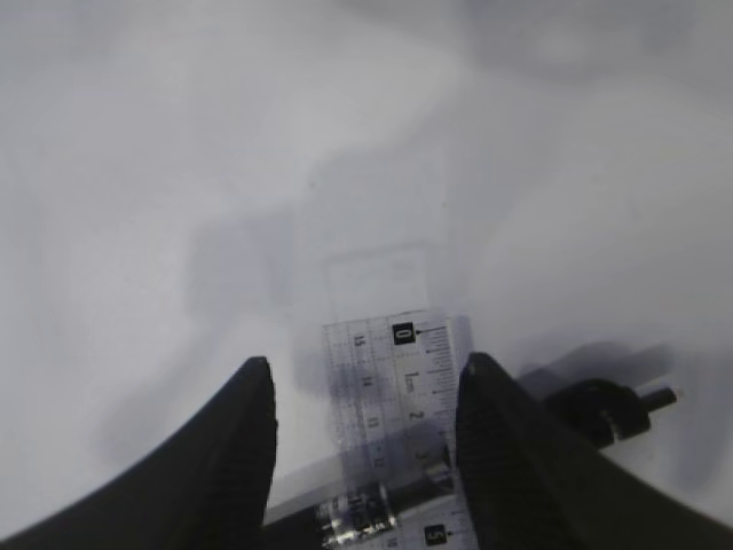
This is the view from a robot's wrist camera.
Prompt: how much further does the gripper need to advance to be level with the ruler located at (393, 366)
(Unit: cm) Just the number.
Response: 2.1

